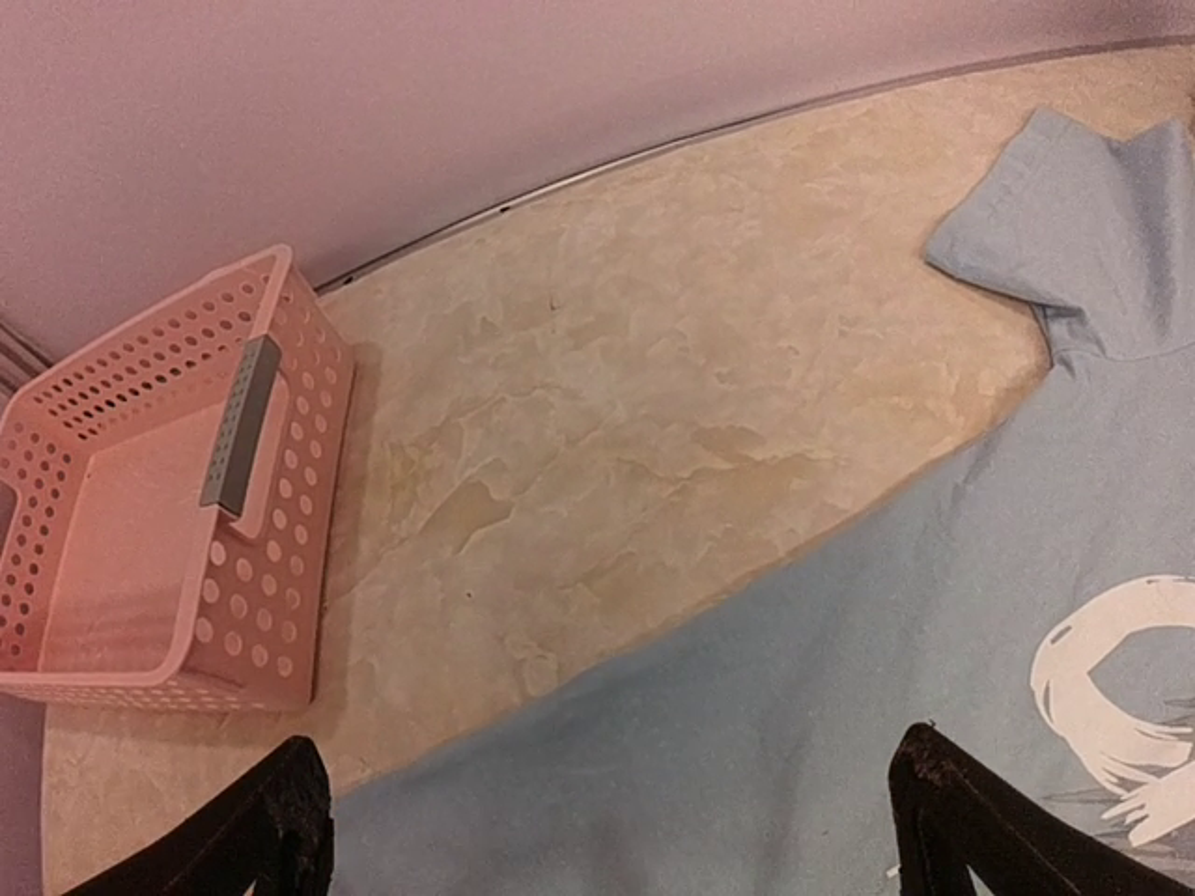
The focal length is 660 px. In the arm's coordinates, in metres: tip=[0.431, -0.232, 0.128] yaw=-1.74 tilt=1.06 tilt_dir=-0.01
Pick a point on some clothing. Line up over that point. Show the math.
Clothing: pixel (1011, 605)
Spot straight below the gripper: (709, 800)
Offset right in the picture: about 0.108 m
Offset up in the picture: about 0.047 m
Picture right, in the arm's axes = (cos(yaw), sin(yaw)) = (cos(-1.74), sin(-1.74)) = (-0.168, -0.986)
Picture up, in the arm's axes = (-sin(yaw), cos(yaw)) = (0.986, -0.168)
Move = offset right * picture right + offset up * picture up = 0.108 * (-0.168, -0.986) + 0.047 * (0.986, -0.168) = (0.028, -0.114) m
New position = tip + move = (0.431, -0.232) + (0.028, -0.114) = (0.459, -0.346) m
Distance to move = sqrt(0.028^2 + (-0.114)^2) = 0.117 m
Lined up to begin with (within 0.02 m)? 0.117 >= 0.02, so no
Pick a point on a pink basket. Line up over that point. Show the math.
Pink basket: pixel (168, 458)
Spot straight below the gripper: (709, 800)
Offset right in the picture: about -0.318 m
Offset up in the picture: about 0.189 m
Picture right, in the arm's axes = (cos(yaw), sin(yaw)) = (cos(-1.74), sin(-1.74)) = (-0.168, -0.986)
Picture up, in the arm's axes = (-sin(yaw), cos(yaw)) = (0.986, -0.168)
Move = offset right * picture right + offset up * picture up = -0.318 * (-0.168, -0.986) + 0.189 * (0.986, -0.168) = (0.240, 0.282) m
New position = tip + move = (0.431, -0.232) + (0.240, 0.282) = (0.671, 0.050) m
Distance to move = sqrt(0.240^2 + 0.282^2) = 0.370 m
Lined up to begin with (within 0.02 m)? 0.370 >= 0.02, so no
